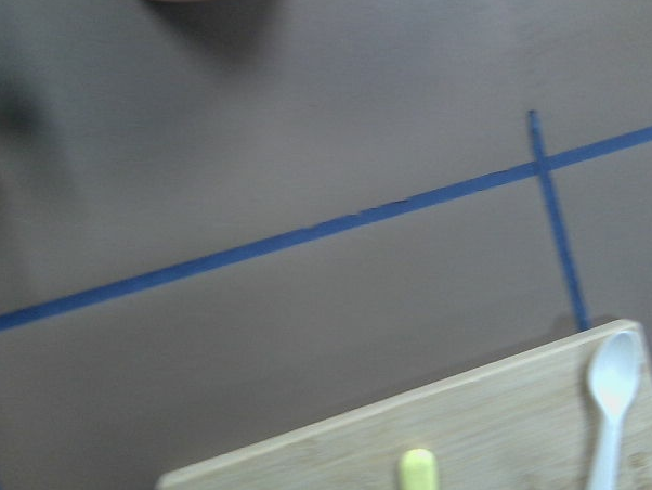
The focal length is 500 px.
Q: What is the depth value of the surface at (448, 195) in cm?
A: 34.5
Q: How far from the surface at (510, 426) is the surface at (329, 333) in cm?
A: 13.4
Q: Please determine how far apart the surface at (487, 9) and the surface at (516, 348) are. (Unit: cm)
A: 23.5
